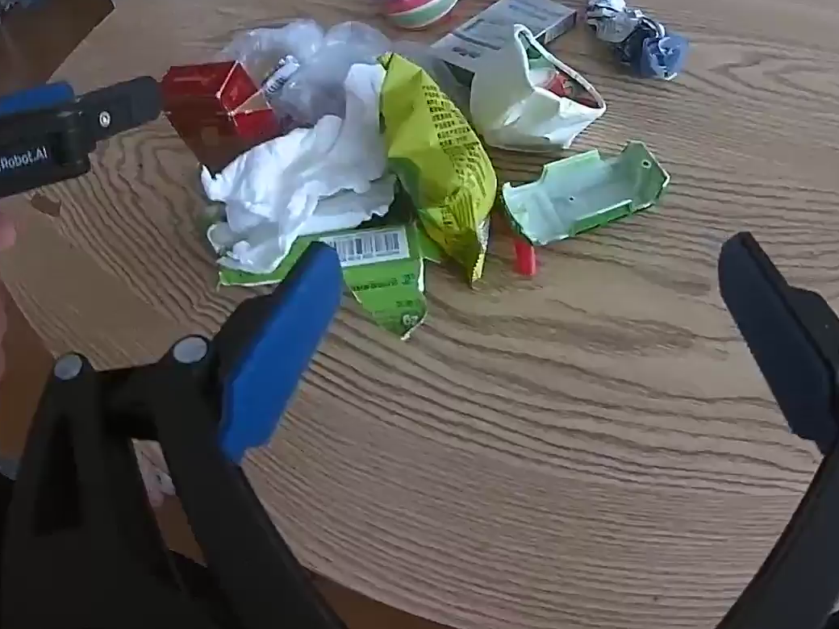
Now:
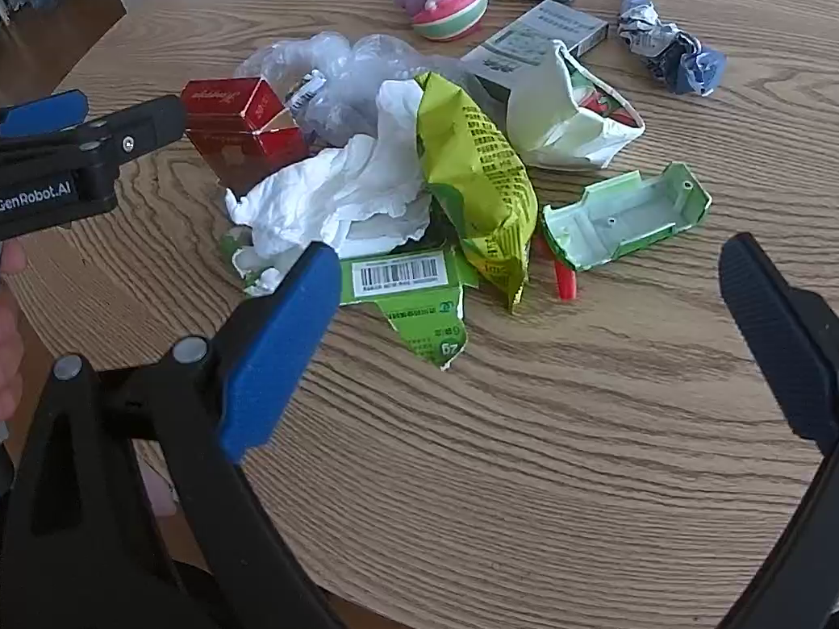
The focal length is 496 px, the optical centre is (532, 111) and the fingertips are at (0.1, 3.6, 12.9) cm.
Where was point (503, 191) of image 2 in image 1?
[457, 164]
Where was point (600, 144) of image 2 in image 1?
[558, 124]
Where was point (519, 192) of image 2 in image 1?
[474, 166]
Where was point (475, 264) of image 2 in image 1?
[436, 238]
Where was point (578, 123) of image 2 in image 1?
[534, 103]
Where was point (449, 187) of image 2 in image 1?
[407, 161]
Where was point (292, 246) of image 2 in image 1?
[263, 220]
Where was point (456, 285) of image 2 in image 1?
[416, 258]
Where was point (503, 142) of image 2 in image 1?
[460, 119]
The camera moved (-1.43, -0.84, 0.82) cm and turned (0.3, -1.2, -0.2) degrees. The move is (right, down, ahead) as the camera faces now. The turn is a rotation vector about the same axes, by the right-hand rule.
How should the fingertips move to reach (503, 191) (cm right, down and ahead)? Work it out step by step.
In image 1: (457, 164)
Lens distortion: small
Corrected for the turn = (457, 164) rotated by (-0.3, 1.2, 0.2) degrees = (467, 166)
Disparity in x = 467 - 503 = -36 px
Pixels from centre = 467 - 532 = -65 px
Depth = (focal length × move right - pixels from centre × move ahead) / disparity = (496 × (-1.43) - (-65) × 0.82) / (-36) = (-709.28 - (-53.3)) / (-36) = -655.98 / (-36) = 18.2 cm
Right of the camera = (x - centre x) × depth / focal length = (503 - 532) × 18.2 / 496 = -1.1 cm
Down from the camera = (y - centre y) × depth / focal length = (191 - 111) × 18.2 / 496 = 2.9 cm
Offset = (right, down, depth) - fingertips = (-1.1, 2.9, 18.2) - (0.1, 3.6, 12.9) = (-1.2, -0.7, 5.3) cm
Is that point where the fingertips would close? no
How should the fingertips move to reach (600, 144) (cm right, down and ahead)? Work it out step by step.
In image 1: (558, 124)
Lens distortion: small
Corrected for the turn = (558, 124) rotated by (-0.3, 1.2, 0.2) degrees = (568, 127)
Disparity in x = 568 - 600 = -32 px
Pixels from centre = 568 - 532 = 36 px
Depth = (focal length × move right - pixels from centre × move ahead) / disparity = (496 × (-1.43) - 36 × 0.82) / (-32) = (-709.28 - 29.52) / (-32) = -738.8 / (-32) = 23.1 cm
Right of the camera = (x - centre x) × depth / focal length = (600 - 532) × 23.1 / 496 = 3.2 cm
Down from the camera = (y - centre y) × depth / focal length = (144 - 111) × 23.1 / 496 = 1.5 cm
Offset = (right, down, depth) - fingertips = (3.2, 1.5, 23.1) - (0.1, 3.6, 12.9) = (3.1, -2.1, 10.2) cm
Is that point where the fingertips would close? no
